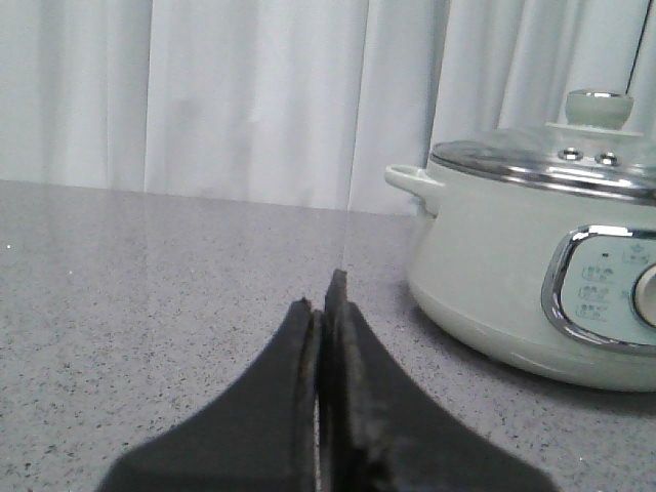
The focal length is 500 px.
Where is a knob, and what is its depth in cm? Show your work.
Position in the image: (598, 108)
Edges: (596, 126), (600, 91)
Span in pixels = sqrt((600 - 596)**2 + (126 - 91)**2) = 35 px
Real span ~ 2.6 cm
Depth = focal length * real span / span in pixels = 500 * 2.6 / 35 = 37.1 cm
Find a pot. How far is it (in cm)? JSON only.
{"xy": [531, 267], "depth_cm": 31.2}
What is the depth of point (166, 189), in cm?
77.6
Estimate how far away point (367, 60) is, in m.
0.729
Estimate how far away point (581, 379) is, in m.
0.316
